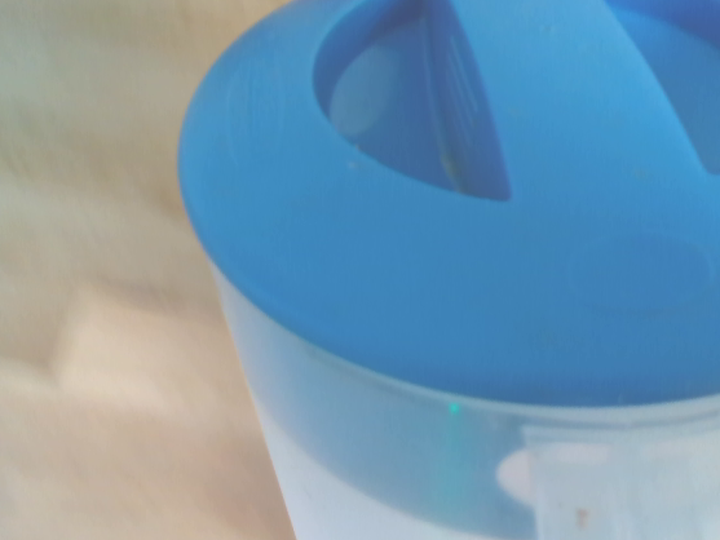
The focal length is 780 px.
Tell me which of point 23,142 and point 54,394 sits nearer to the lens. Point 54,394
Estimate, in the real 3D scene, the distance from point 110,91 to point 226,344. About 18.9cm
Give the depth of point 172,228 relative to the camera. About 45.8cm
